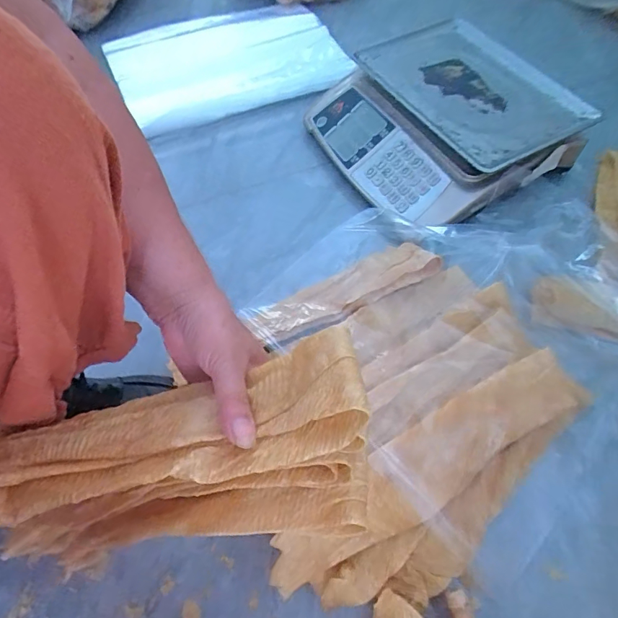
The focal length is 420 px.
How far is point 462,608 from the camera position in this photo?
0.391 metres

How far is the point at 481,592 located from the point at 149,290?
43.5cm

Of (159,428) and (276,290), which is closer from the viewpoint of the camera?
(159,428)

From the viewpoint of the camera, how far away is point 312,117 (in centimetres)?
75.9

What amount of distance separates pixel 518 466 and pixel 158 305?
0.412 metres

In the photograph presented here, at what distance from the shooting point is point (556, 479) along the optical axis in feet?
1.596

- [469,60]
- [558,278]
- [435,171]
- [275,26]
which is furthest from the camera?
[275,26]

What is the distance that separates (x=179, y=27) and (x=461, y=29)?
595 mm

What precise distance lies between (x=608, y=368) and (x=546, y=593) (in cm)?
27.2

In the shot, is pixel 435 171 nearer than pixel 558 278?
No

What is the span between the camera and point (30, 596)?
426 mm

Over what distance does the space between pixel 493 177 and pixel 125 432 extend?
0.569 metres

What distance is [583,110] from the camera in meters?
0.639

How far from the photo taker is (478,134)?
62.7cm

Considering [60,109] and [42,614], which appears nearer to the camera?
[60,109]

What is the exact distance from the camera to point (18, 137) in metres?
0.156

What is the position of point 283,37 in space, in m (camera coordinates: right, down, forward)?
(-0.056, -0.598, 0.928)

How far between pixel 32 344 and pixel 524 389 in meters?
0.461

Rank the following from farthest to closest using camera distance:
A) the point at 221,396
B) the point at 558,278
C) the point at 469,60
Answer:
the point at 469,60 > the point at 558,278 > the point at 221,396

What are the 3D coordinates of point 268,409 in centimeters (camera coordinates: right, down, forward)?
(-2.7, 6.6, 27.7)

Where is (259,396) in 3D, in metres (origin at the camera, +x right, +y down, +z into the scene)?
(-0.034, 0.060, 0.286)

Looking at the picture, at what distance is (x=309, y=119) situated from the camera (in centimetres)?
75.9

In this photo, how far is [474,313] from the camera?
1.696ft
